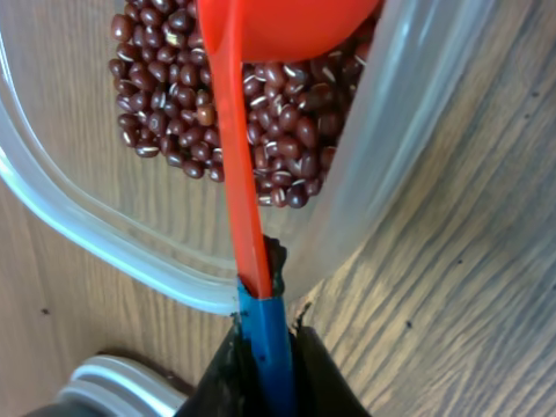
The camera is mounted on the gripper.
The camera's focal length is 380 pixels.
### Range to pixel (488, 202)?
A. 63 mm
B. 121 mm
B.

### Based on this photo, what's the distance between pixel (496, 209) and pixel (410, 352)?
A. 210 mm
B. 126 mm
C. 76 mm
C.

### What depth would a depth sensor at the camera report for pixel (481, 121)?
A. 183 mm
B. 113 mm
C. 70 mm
B.

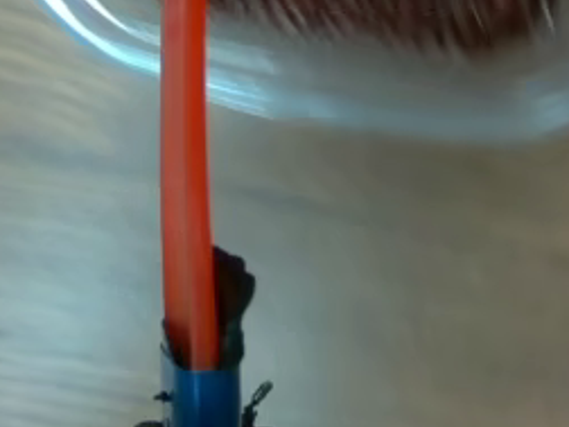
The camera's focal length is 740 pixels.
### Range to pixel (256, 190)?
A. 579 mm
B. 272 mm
B.

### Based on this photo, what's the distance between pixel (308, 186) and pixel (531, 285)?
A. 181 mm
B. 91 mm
B.

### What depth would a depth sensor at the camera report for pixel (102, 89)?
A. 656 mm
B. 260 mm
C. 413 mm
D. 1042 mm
B.

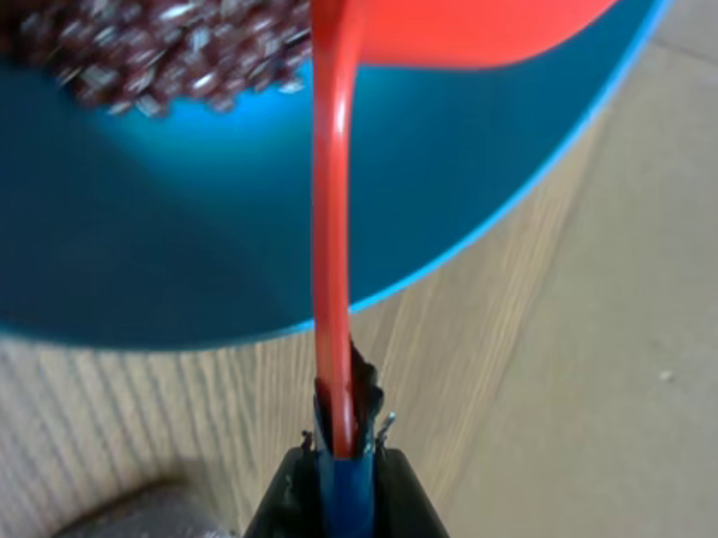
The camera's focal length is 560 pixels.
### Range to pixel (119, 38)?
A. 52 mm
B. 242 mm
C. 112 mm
C.

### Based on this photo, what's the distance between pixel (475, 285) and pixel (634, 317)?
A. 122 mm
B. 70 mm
A.

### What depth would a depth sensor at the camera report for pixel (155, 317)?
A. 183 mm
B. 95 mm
B.

